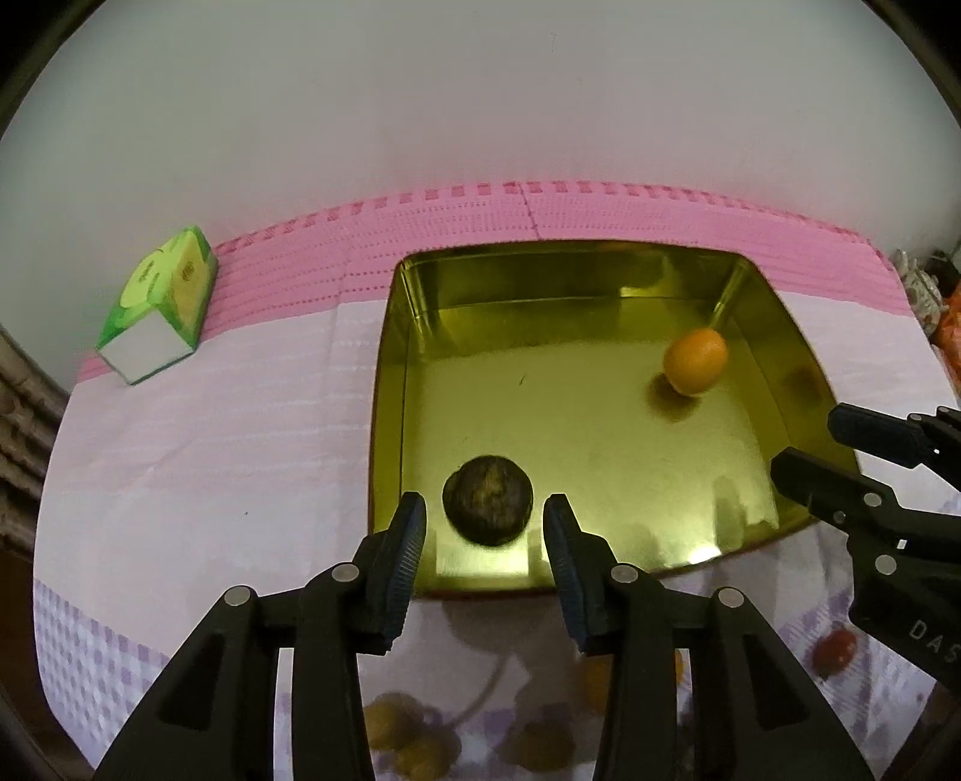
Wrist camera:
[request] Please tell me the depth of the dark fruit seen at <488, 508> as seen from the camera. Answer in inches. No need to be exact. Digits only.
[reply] 6
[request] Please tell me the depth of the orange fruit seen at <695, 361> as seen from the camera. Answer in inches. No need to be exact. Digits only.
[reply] 7
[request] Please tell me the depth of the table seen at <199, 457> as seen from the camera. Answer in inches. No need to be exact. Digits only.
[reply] 8
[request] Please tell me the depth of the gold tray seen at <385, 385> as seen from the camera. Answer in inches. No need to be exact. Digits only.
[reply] 6
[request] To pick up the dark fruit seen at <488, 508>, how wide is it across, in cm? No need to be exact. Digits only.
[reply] 4
